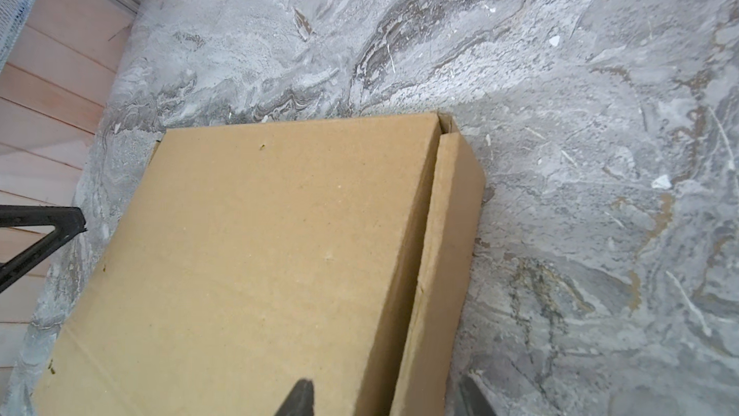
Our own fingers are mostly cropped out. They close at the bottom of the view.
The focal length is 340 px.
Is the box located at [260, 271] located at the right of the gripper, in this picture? no
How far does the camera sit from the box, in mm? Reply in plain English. The box lies at roughly 175 millimeters from the camera.
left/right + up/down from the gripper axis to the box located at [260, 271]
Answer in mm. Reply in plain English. To line the gripper up with the box located at [260, 271] in its own frame, it should move 59 millimeters left and 22 millimeters down.
